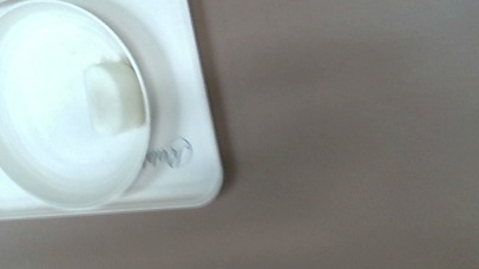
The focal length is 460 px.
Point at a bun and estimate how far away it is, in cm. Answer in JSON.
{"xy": [113, 97], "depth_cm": 41.7}
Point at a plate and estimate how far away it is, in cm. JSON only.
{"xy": [35, 115], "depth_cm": 46.3}
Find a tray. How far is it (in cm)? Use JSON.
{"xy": [185, 60], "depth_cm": 39.5}
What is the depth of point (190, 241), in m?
0.446
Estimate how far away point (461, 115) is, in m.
0.339
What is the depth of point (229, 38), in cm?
38.0
